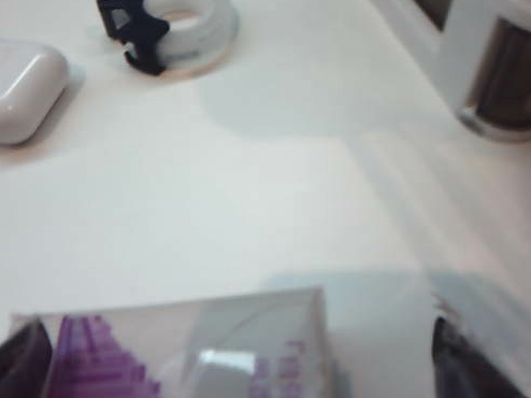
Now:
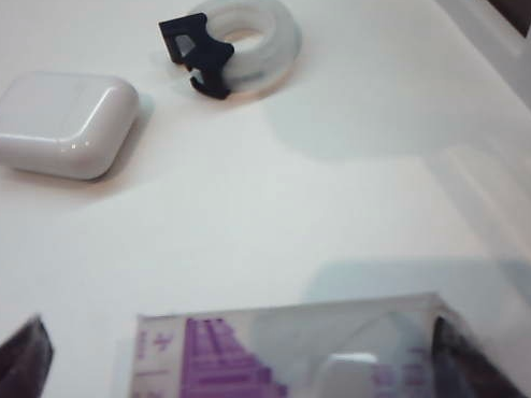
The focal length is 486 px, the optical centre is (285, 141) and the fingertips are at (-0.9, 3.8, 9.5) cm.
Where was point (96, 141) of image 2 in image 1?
[19, 106]
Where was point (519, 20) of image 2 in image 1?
[437, 18]
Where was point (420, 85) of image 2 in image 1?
[348, 75]
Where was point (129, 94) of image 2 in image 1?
[59, 62]
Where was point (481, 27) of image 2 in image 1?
[405, 24]
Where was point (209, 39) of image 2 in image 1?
[145, 15]
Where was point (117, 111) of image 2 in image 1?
[45, 78]
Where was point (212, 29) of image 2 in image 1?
[150, 6]
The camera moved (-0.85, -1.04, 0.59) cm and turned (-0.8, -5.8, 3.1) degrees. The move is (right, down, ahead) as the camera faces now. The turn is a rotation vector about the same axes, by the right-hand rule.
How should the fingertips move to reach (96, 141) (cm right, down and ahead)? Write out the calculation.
In image 1: (19, 106)
Lens distortion: small
Without the rotation = (19, 106) rotated by (0.8, 5.8, -3.1) degrees = (78, 113)
Shift in y = 113 − 141 = -28 px
Pixels from centre = 113 − 141 = -28 px
Depth = (focal length × move down − pixels from centre × move ahead) / shift = (486 × (-1.04) − (-28) × 0.59) / (-28) = (-505.44 − (-16.52)) / (-28) = -488.92 / (-28) = 17.5 cm
Right of the camera = (x − centre x) × depth / focal length = (96 − 285) × 17.5 / 486 = -6.8 cm
Down from the camera = (y − centre y) × depth / focal length = (141 − 141) × 17.5 / 486 = 0.0 cm
Offset = (right, down, depth) − fingertips = (-6.8, 0.0, 17.5) − (-0.9, 3.8, 9.5) = (-5.9, -3.8, 8.0) cm
If I closed now, would that point be between the fingertips? no
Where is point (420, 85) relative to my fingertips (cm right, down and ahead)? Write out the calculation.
In image 1: (348, 75)
Lens distortion: small
Without the rotation = (348, 75) rotated by (0.8, 5.8, -3.1) degrees = (395, 62)
Shift in x = 395 − 420 = -25 px
Pixels from centre = 395 − 285 = 110 px
Depth = (focal length × move right − pixels from centre × move ahead) / shift = (486 × (-0.85) − 110 × 0.59) / (-25) = (-413.1 − 64.9) / (-25) = -478 / (-25) = 19.1 cm
Right of the camera = (x − centre x) × depth / focal length = (420 − 285) × 19.1 / 486 = 5.3 cm
Down from the camera = (y − centre y) × depth / focal length = (85 − 141) × 19.1 / 486 = -2.2 cm
Offset = (right, down, depth) − fingertips = (5.3, -2.2, 19.1) − (-0.9, 3.8, 9.5) = (6.2, -6.0, 9.6) cm
If I closed now, would that point be between the fingertips? no
